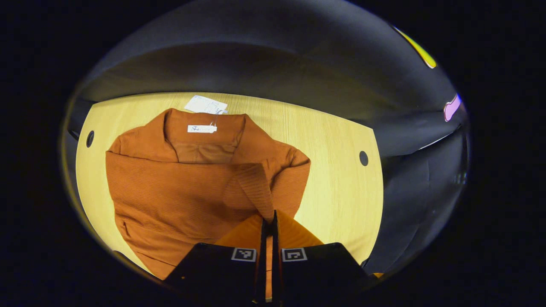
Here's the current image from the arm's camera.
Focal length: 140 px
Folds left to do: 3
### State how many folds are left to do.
There are 3 folds left to do.

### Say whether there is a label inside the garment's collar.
Yes, there is.

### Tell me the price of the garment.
I can't tell what the garment costs from this photo.

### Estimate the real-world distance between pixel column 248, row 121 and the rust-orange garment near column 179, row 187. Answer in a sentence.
In the real scene, pixel column 248, row 121 and the rust-orange garment near column 179, row 187 are separated by 18.0 cm, point to point.

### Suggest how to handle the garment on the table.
Grip the fabric gently and lift it slowly so it doesn't snag or stretch.

